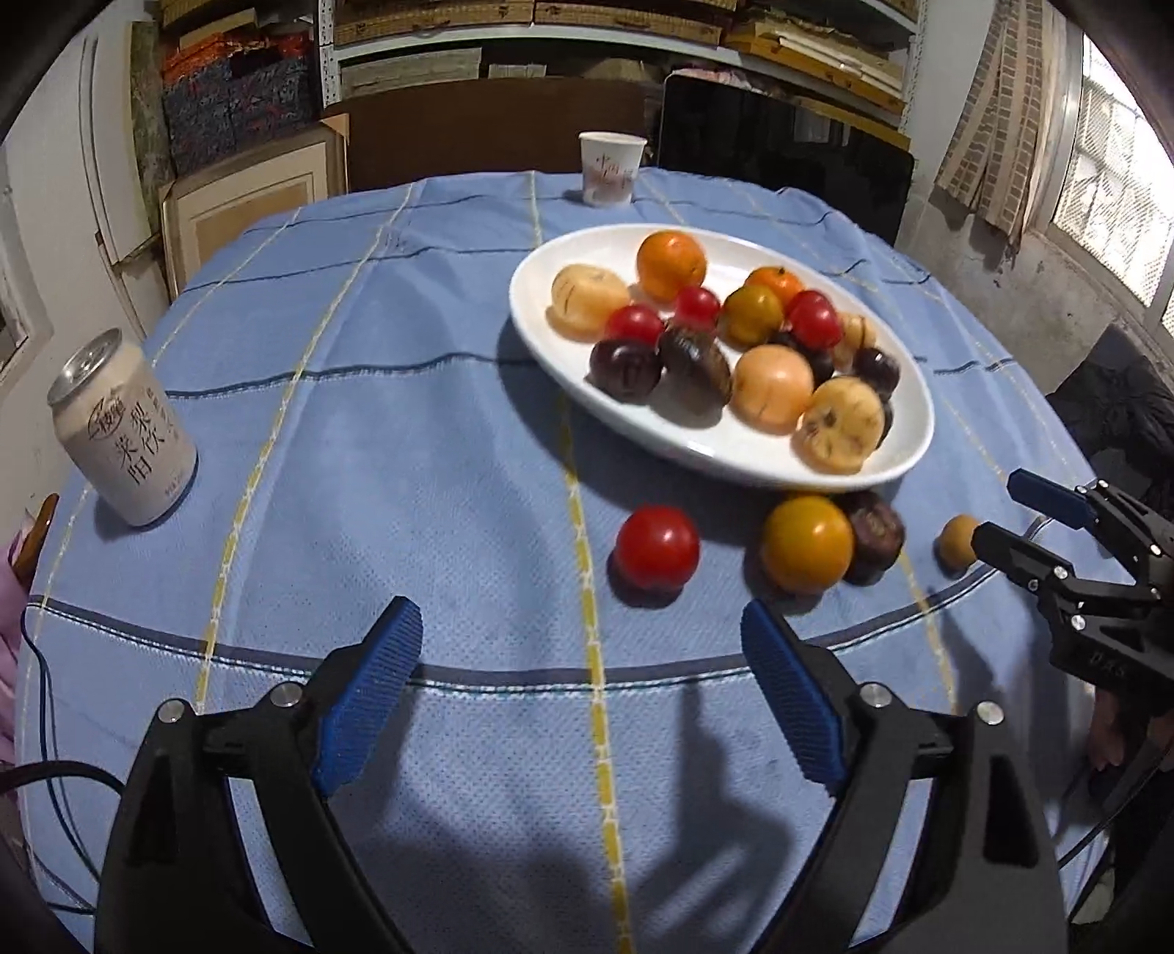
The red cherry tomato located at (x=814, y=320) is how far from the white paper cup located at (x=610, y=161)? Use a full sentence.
The vector from the white paper cup located at (x=610, y=161) to the red cherry tomato located at (x=814, y=320) has a length of 31.8 centimeters.
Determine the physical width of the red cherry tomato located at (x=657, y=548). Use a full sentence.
The span of the red cherry tomato located at (x=657, y=548) from edge to edge is 2.9 centimeters.
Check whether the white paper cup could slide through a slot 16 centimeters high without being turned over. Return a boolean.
true
